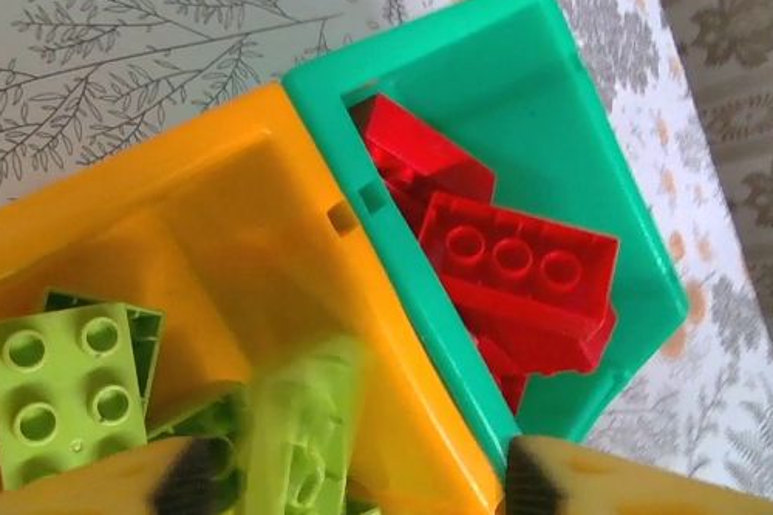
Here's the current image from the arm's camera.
### Tell me: which way should the gripper move sideways to avoid the green bin near (572,135), left or right?
left

### Is the red legos near (518,260) within 5 cm of the gripper's fingertips by straight-line distance?
no

### As seen in the frame, should the green bin near (572,135) be carried up or down to reach the red legos near (518,260)?
down

